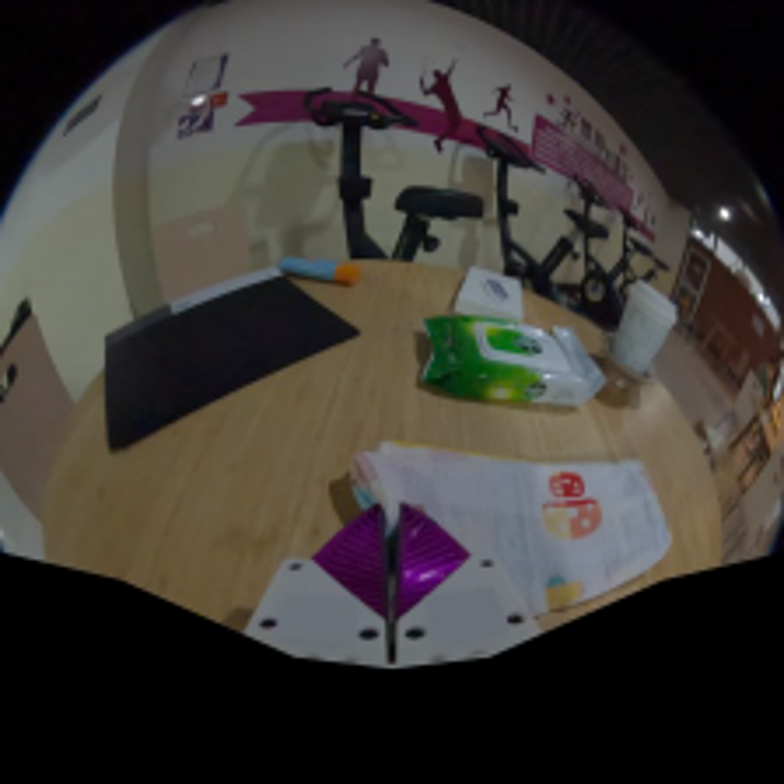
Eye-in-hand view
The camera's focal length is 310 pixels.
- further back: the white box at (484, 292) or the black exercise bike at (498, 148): the black exercise bike
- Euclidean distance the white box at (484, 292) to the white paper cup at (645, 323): 10 inches
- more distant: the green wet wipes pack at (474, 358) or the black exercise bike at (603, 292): the black exercise bike
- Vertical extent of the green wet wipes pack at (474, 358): 2 inches
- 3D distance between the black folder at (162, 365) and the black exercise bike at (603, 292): 131 inches
